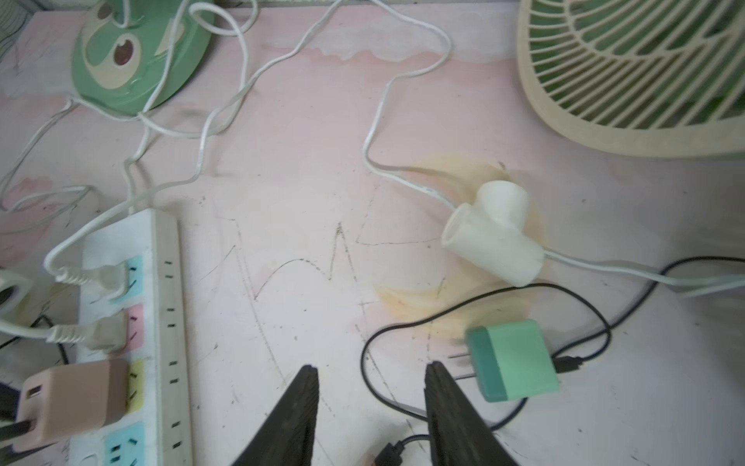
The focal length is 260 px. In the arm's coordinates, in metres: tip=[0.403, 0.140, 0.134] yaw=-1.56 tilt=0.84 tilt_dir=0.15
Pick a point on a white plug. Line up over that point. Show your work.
White plug: pixel (101, 279)
Going straight down, the gripper lands at: (393, 356)
Gap right in the image ≈ -0.236 m
Gap up in the image ≈ 0.054 m
Image right, in the arm's axes = (cos(yaw), sin(yaw)) = (cos(-1.56), sin(-1.56)) = (0.011, -1.000)
Image up, in the arm's axes = (-sin(yaw), cos(yaw)) = (1.000, 0.011)
Move = gap right × image right + gap up × image up = -0.236 × (0.011, -1.000) + 0.054 × (1.000, 0.011) = (0.051, 0.237) m
New position = tip + move = (0.403, 0.140) + (0.051, 0.237) = (0.454, 0.377) m
Distance to move = √(0.051² + 0.237²) = 0.242 m
Lined up before moving (within 0.02 m)? 0.242 ≥ 0.02, so no
